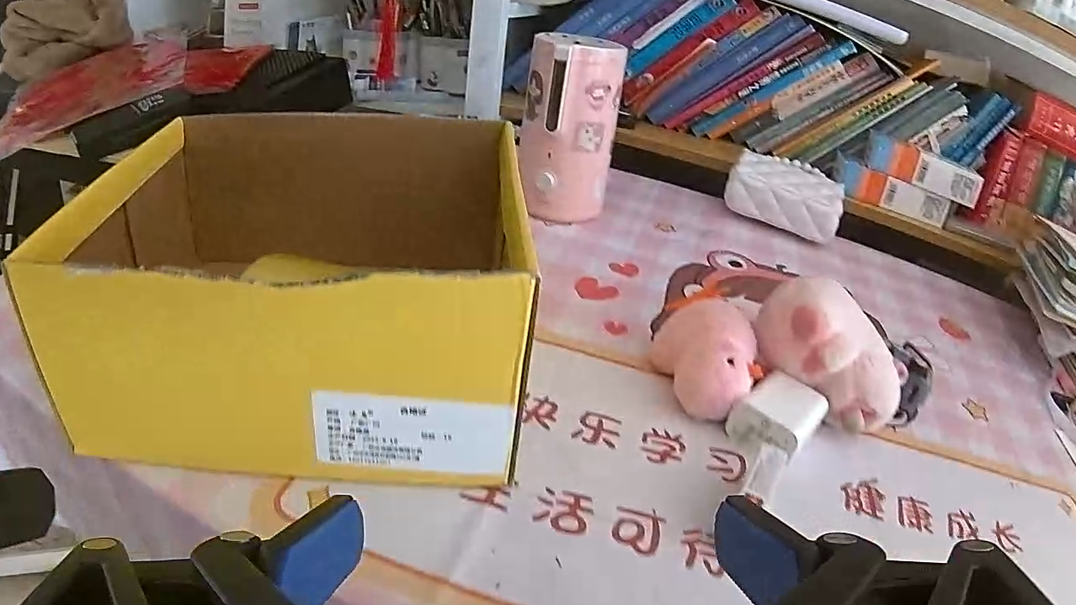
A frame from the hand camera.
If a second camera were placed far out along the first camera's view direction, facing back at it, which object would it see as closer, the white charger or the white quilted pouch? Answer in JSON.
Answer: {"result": "the white quilted pouch"}
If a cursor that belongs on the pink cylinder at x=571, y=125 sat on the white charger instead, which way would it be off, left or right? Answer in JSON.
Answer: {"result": "right"}
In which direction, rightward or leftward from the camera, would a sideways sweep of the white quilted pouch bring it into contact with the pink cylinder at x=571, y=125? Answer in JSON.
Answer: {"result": "leftward"}
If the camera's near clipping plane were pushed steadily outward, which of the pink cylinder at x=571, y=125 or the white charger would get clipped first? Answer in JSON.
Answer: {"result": "the white charger"}
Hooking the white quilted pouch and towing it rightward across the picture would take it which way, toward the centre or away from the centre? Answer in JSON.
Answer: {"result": "away from the centre"}
